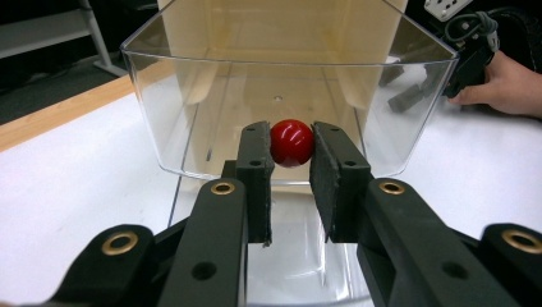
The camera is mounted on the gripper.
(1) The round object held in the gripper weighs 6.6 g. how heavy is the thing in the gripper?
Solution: 6.6 g
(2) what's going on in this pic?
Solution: A black two-fingered gripper holds a shiny round object in front of a clear plastic bin on a white surface, with a person's hand at the right.
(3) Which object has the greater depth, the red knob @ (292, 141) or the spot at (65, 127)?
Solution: spot at (65, 127)
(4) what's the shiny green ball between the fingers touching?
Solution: It's red, not green; the gripper fingers touch it.
